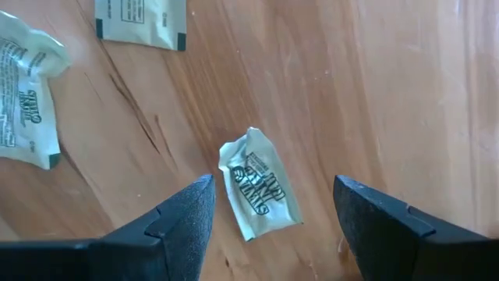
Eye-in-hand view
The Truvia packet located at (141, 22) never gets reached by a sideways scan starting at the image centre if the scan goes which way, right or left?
right
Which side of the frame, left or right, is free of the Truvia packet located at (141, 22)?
right
